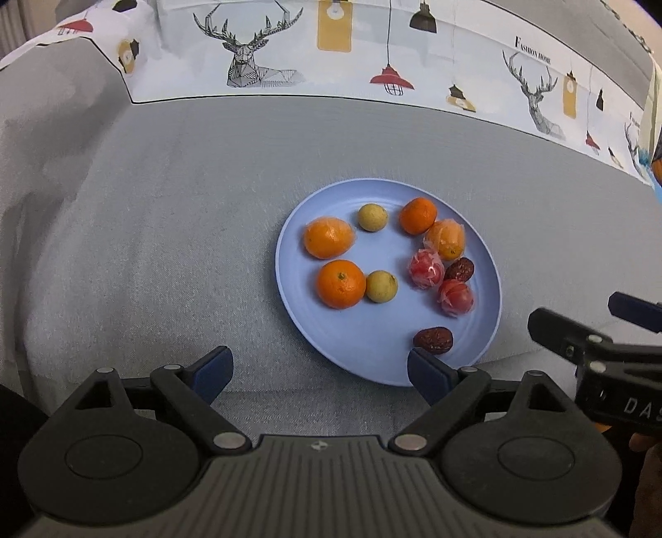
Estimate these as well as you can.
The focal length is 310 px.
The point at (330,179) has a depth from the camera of 32.3 centimetres.
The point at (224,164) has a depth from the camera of 31.6 centimetres.
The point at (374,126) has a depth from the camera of 38.4 centimetres.
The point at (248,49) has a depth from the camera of 40.7 centimetres.
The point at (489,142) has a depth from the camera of 41.6 centimetres.
